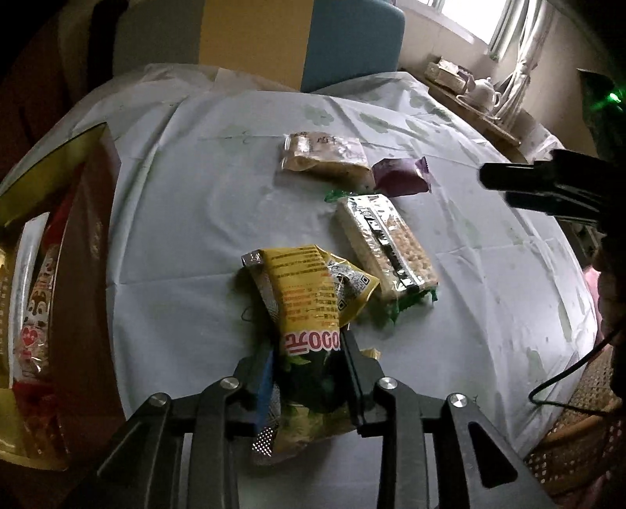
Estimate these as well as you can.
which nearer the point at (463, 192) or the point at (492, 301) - The point at (492, 301)
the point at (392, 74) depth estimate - 0.656 meters
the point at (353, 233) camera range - 0.168 meters
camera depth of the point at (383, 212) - 0.179 meters
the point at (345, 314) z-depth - 0.124 meters
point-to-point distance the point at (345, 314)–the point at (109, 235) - 0.182 meters
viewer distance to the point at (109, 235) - 0.139 meters
